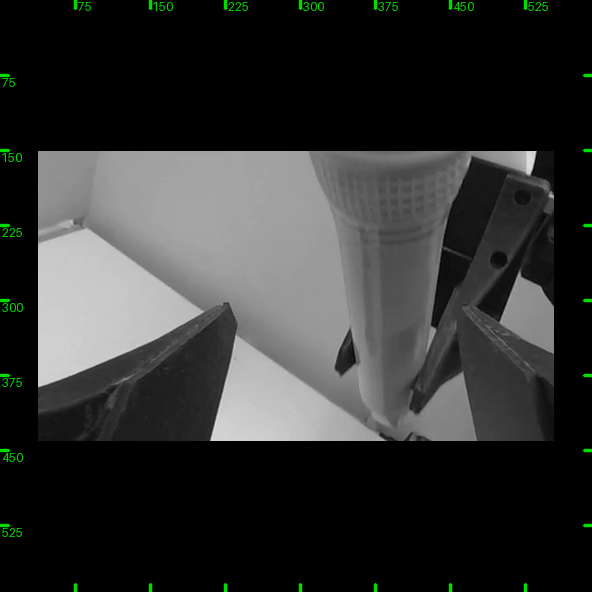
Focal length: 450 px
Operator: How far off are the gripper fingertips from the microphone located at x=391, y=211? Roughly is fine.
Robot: Around 5 cm.
